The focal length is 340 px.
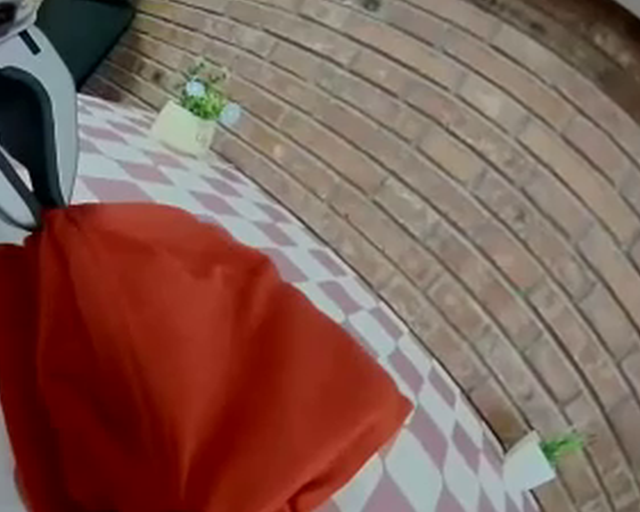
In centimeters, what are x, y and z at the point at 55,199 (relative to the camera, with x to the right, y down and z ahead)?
(-14.7, -4.3, 16.5)

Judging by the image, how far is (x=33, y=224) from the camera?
15.1 cm

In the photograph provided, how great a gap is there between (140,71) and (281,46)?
0.460 meters

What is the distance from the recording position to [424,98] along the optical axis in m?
0.663

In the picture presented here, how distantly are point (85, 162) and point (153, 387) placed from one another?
37.7 centimetres

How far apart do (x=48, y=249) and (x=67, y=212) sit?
33 millimetres

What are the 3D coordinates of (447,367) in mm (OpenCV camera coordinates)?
(237, 185, 641)

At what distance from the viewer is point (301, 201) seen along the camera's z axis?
748 millimetres

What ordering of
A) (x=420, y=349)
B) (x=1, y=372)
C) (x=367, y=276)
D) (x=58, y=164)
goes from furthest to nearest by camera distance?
(x=367, y=276)
(x=420, y=349)
(x=58, y=164)
(x=1, y=372)

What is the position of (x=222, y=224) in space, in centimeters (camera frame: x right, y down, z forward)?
(-12.6, -4.6, 46.1)

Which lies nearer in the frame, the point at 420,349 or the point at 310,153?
the point at 420,349

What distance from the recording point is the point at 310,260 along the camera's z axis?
58.4cm

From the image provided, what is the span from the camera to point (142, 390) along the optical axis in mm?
110

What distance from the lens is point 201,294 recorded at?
16.1cm

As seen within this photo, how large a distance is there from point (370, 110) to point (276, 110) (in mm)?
196

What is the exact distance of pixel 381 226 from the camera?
0.692 metres

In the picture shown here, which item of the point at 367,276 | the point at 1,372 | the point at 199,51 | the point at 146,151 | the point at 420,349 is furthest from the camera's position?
the point at 199,51

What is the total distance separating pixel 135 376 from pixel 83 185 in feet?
0.977

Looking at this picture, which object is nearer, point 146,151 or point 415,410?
point 415,410

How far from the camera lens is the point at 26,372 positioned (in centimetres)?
11.1

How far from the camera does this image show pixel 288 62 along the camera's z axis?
75.5 centimetres

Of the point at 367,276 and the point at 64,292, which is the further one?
the point at 367,276

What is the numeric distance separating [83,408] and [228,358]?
2.69 inches
